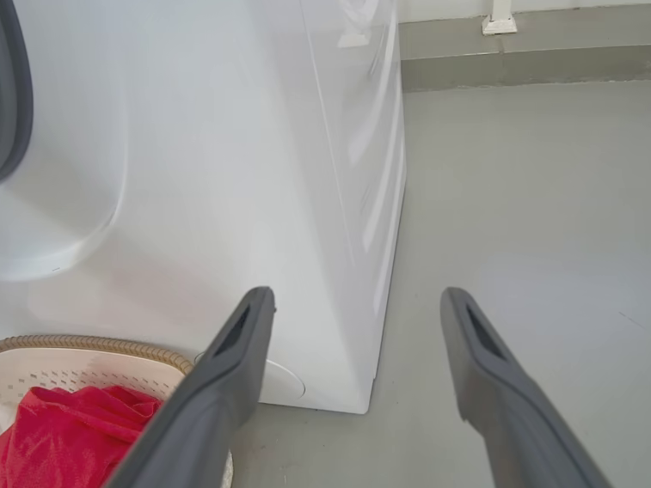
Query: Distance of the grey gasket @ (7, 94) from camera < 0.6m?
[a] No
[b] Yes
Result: [b]
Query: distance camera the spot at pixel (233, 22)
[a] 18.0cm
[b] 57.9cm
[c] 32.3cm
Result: [a]
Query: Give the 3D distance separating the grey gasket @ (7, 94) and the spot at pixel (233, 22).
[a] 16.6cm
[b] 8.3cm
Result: [a]
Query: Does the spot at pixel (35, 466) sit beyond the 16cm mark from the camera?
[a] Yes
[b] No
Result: [a]
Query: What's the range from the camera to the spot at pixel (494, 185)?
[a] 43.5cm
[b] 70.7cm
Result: [b]
